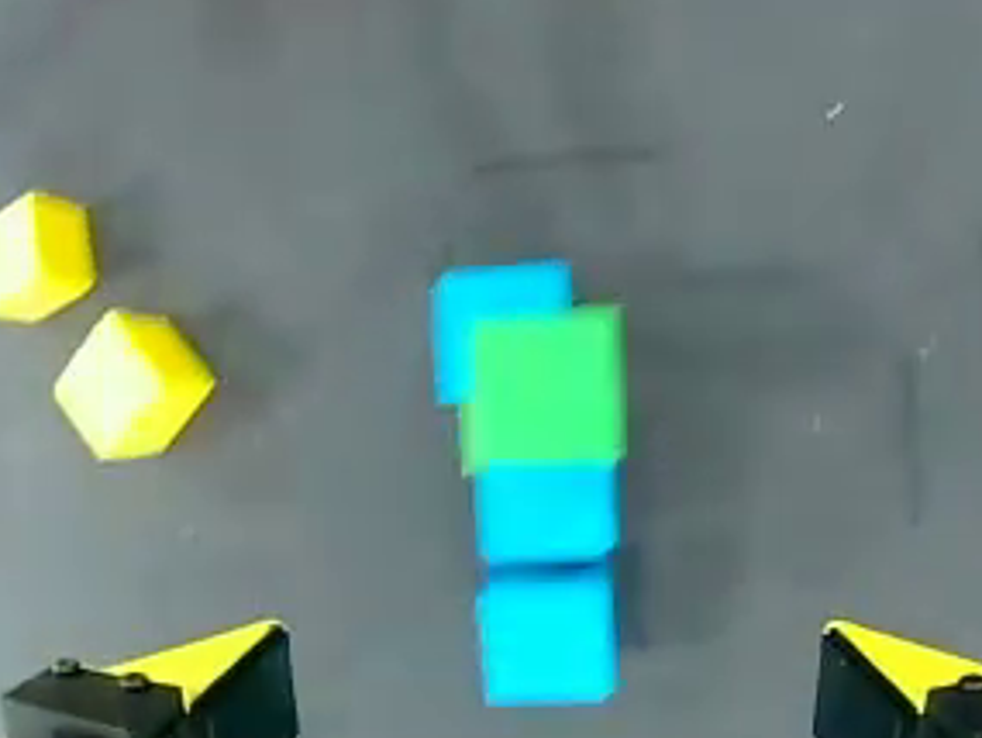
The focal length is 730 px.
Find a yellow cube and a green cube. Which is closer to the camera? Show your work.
Yellow cube: at (132, 384), depth ~ 17.5 cm
Green cube: at (546, 401), depth ~ 14.0 cm
Depths: 14.0 < 17.5
Answer: green cube
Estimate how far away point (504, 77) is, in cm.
20.2
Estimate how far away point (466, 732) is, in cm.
19.8
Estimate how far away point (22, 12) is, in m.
0.214
